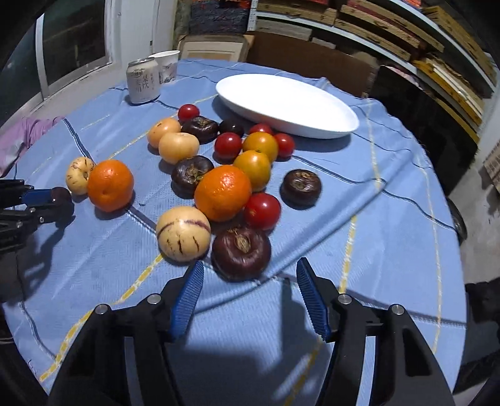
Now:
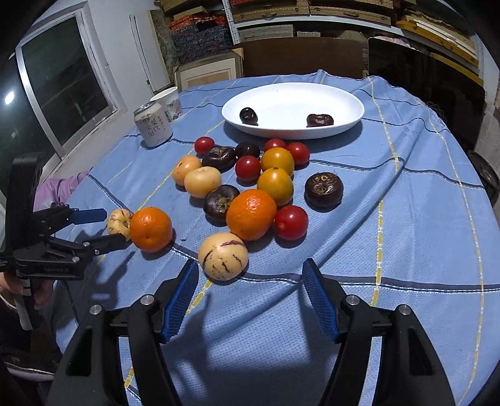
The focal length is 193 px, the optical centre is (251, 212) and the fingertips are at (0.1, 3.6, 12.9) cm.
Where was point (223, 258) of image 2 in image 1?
[180, 236]
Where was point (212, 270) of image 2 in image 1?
[164, 244]
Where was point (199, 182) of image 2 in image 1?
[175, 145]
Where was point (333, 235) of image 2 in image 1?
[304, 236]
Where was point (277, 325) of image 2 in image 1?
[241, 320]
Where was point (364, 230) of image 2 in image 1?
[334, 238]
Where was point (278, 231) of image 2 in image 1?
[248, 218]
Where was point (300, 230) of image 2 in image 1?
[271, 221]
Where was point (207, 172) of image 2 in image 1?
[186, 137]
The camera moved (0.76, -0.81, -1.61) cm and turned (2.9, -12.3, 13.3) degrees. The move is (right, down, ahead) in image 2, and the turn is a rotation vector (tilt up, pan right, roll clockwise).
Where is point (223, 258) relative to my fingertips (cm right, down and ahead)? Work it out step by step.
Same point in image 1: (180, 236)
Lens distortion: too large to triangulate
Estimated depth: about 14.0 cm
Right of the camera = (x - centre x) * depth / focal length = (223 - 251) * 14.0 / 193 = -2.0 cm
Down from the camera = (y - centre y) * depth / focal length = (258 - 212) * 14.0 / 193 = 3.3 cm
From the fingertips = (right, down, depth) - fingertips = (-2.0, 3.3, 14.0) - (0.1, 3.6, 12.9) = (-2.1, -0.3, 1.1) cm
Would the fingertips close on that exact spot? maybe
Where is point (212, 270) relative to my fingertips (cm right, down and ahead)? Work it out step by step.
Same point in image 1: (164, 244)
Lens distortion: too large to triangulate
Estimated depth: about 14.2 cm
Right of the camera: about -3.0 cm
Down from the camera: about 4.5 cm
From the fingertips = (right, down, depth) - fingertips = (-3.0, 4.5, 14.2) - (0.1, 3.6, 12.9) = (-3.1, 0.9, 1.3) cm
Would the fingertips close on that exact spot? maybe
